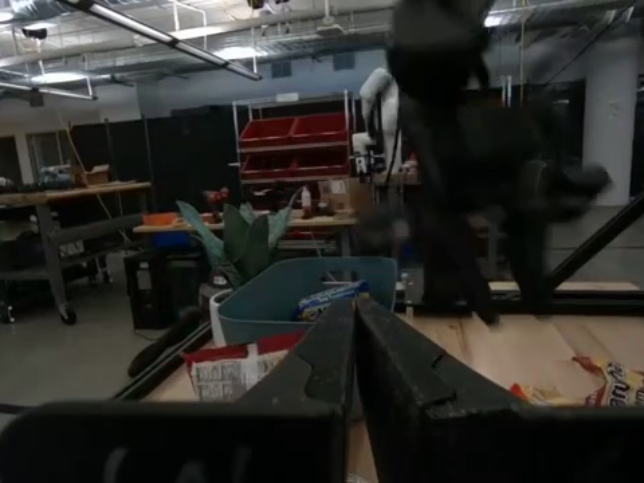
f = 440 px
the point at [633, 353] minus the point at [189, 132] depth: -3.2 meters
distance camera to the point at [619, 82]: 4.0 meters
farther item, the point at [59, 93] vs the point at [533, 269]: the point at [59, 93]
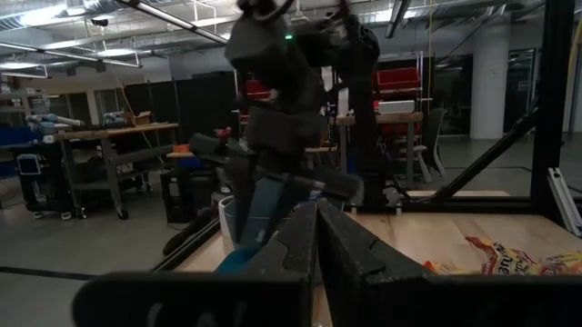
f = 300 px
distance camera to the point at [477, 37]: 4.0 meters
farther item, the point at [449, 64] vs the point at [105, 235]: the point at [449, 64]
